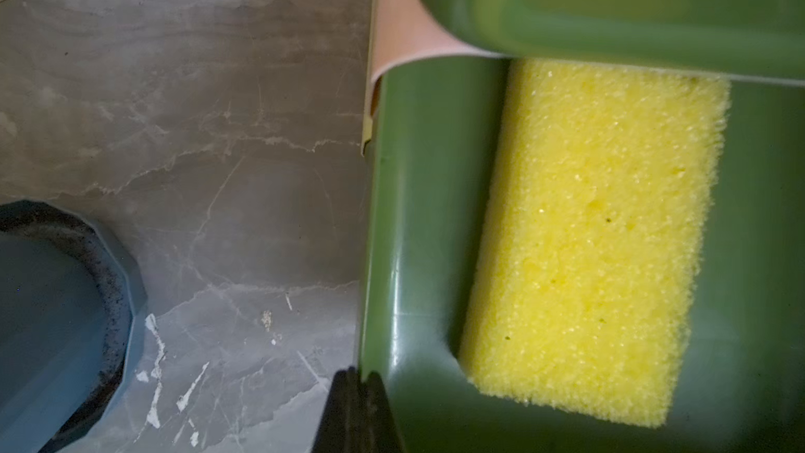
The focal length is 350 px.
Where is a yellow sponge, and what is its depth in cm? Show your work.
Pixel: (594, 242)
Opposite edges: (485, 217), (699, 256)
Size in pixels = √((699 - 485)² + (256 - 217)²) = 218 px
Actual size ≈ 7.6 cm
Depth = focal length × actual size / size in pixels = 350 × 7.6 / 218 = 12.2 cm
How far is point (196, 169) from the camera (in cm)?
22.0
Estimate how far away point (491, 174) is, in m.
0.137
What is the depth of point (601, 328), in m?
0.124
